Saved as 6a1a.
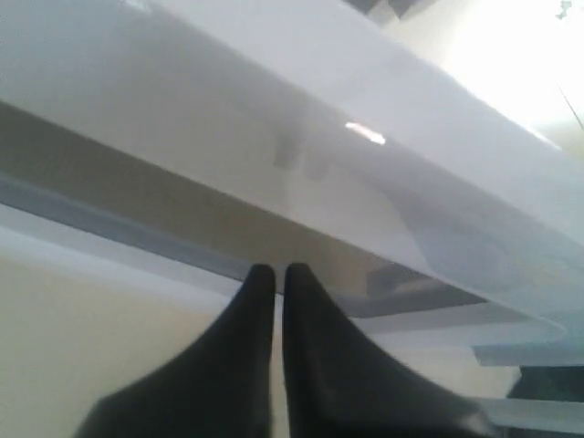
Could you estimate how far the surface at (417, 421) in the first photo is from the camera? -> 5.2 cm
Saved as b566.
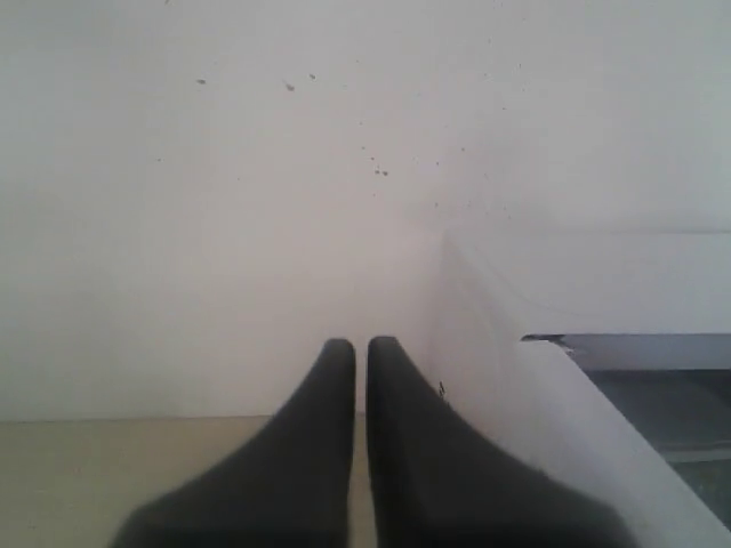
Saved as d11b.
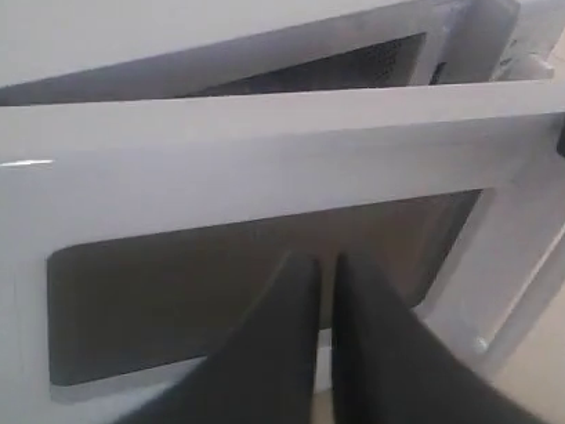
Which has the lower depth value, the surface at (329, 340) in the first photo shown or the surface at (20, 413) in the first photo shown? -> The surface at (329, 340) in the first photo shown
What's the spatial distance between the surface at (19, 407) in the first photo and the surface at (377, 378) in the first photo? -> 23.7 cm
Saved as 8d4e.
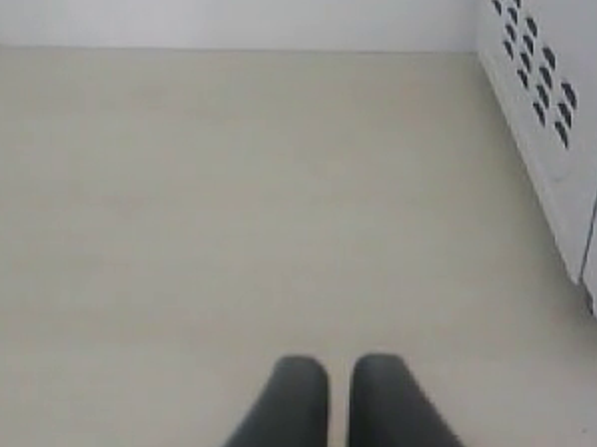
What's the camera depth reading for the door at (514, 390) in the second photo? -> 37.9 cm
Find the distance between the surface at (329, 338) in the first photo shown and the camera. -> 8.1 cm
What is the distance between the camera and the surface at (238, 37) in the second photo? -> 55.7 cm
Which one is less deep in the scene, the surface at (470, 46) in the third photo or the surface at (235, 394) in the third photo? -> The surface at (235, 394) in the third photo
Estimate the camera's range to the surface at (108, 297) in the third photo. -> 32.1 cm
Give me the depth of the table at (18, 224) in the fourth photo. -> 50.2 cm
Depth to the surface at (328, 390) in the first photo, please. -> 6.2 cm
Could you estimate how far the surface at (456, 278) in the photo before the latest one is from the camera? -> 43.2 cm
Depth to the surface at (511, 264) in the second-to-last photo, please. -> 40.3 cm
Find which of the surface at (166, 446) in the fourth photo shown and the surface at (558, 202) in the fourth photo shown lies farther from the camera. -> The surface at (558, 202) in the fourth photo shown
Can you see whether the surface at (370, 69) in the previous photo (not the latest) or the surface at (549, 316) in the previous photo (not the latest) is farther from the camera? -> The surface at (549, 316) in the previous photo (not the latest)
